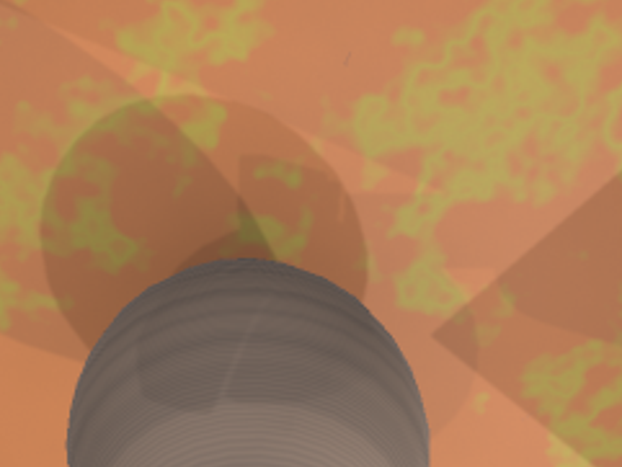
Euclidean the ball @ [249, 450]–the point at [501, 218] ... 8 centimetres
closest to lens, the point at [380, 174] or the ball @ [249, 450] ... The ball @ [249, 450]
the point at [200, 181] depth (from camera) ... 17 centimetres
